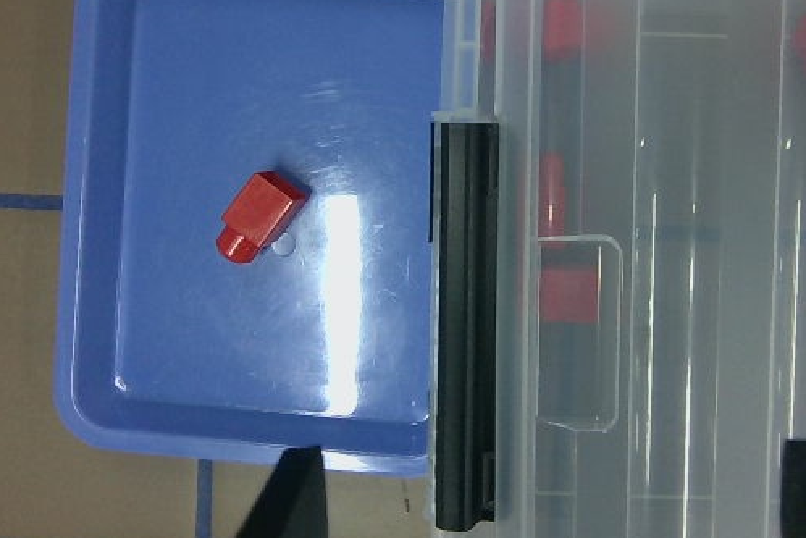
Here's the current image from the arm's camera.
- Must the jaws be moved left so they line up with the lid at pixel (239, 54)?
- Yes.
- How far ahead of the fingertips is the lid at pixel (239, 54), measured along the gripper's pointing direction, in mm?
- 332 millimetres.
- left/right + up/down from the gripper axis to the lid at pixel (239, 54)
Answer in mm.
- 175 millimetres left / 108 millimetres up.
